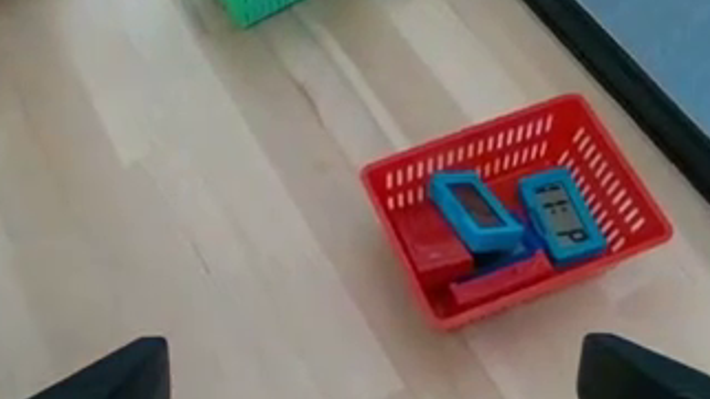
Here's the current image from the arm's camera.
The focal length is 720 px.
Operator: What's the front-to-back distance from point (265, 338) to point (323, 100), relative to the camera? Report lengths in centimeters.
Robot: Around 9.1 cm, I think.
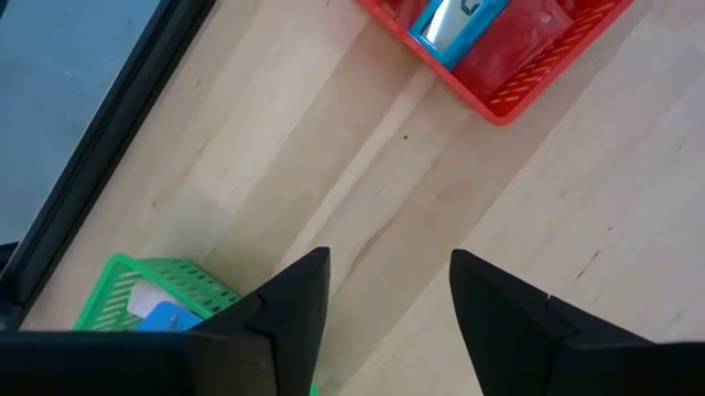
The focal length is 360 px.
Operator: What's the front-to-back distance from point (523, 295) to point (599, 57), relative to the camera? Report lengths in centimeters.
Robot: Around 14.9 cm, I think.
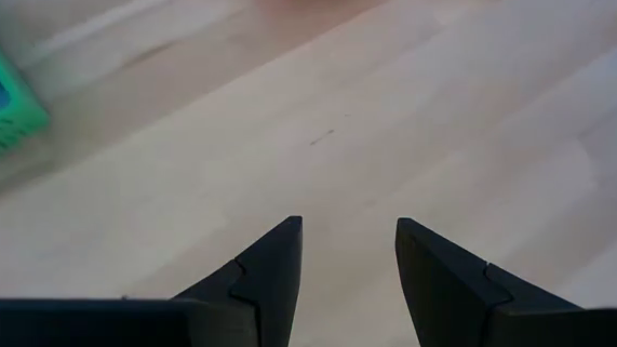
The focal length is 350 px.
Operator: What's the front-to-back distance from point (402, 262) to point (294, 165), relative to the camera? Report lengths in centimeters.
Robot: Around 17.4 cm, I think.
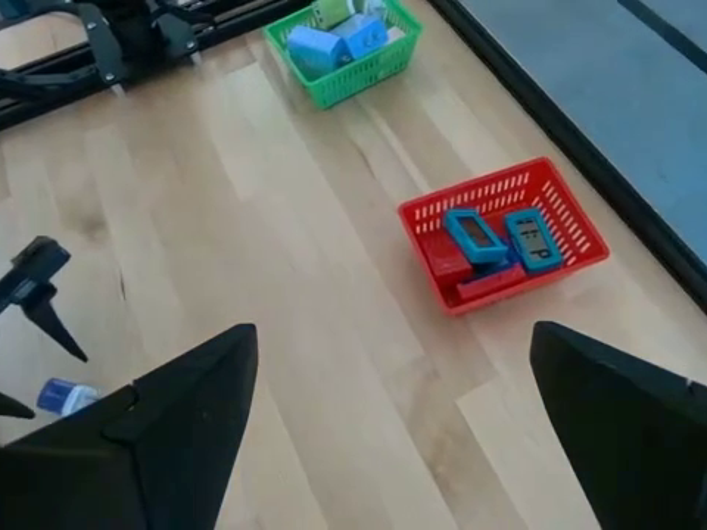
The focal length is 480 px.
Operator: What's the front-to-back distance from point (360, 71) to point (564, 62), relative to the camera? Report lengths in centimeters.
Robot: Around 112.8 cm, I think.
